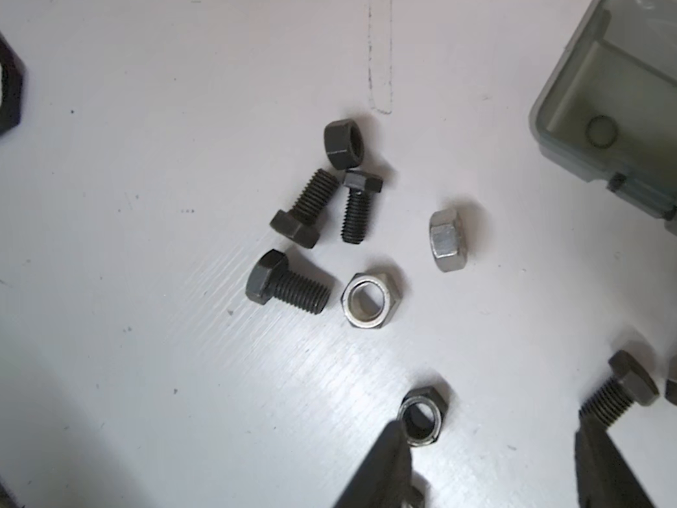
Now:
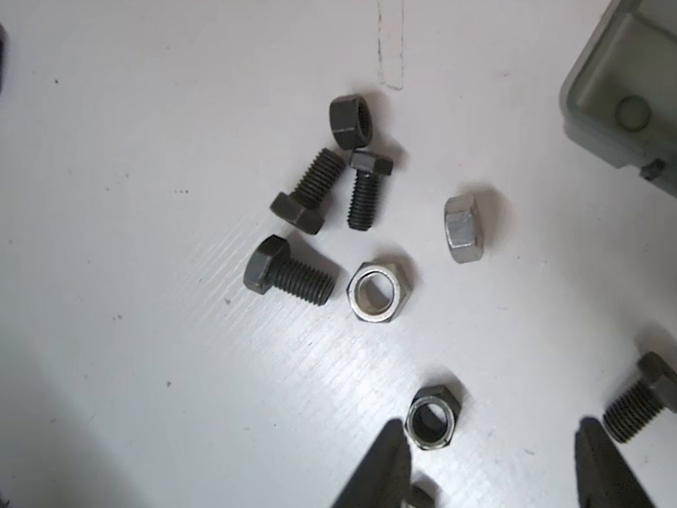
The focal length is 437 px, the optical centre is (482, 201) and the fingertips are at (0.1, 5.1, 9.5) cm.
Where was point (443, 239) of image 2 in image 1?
[429, 249]
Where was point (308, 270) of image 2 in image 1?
[305, 281]
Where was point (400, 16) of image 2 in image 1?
[389, 47]
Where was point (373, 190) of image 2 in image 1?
[364, 206]
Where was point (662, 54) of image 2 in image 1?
[628, 76]
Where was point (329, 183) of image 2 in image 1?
[324, 200]
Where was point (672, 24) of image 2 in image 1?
[634, 51]
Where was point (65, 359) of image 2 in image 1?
[78, 370]
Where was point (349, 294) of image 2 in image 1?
[343, 303]
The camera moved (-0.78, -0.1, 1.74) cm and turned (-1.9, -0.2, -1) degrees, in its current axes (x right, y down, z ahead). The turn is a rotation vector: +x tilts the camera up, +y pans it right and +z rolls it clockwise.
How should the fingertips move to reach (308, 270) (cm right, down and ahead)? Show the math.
Match in image 1: (305, 281)
Lens distortion: small
Corrected for the turn = (305, 281) rotated by (1.9, 0.2, 1) degrees = (306, 263)
Shift in y = 263 − 270 = -7 px, too small to triangulate
Depth ≈ 19.5 cm
Right of the camera ≈ -7.8 cm
Down from the camera ≈ 2.8 cm
From the fingertips = (right, down, depth) − fingertips = (-7.8, 2.8, 19.5) − (0.1, 5.1, 9.5) = (-7.9, -2.3, 10.0) cm
Between the fingers? no
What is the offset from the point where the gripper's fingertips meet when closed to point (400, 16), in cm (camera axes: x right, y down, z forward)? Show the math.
Match in image 1: (389, 47)
Lens distortion: small, but non-square pixels can throw off triangulation
Depth ≈ 21.6 cm
Right of the camera ≈ -4.1 cm
Down from the camera ≈ -8.6 cm
From the fingertips = (right, down, depth) − fingertips = (-4.1, -8.6, 21.6) − (0.1, 5.1, 9.5) = (-4.2, -13.7, 12.1) cm
Between the fingers? no
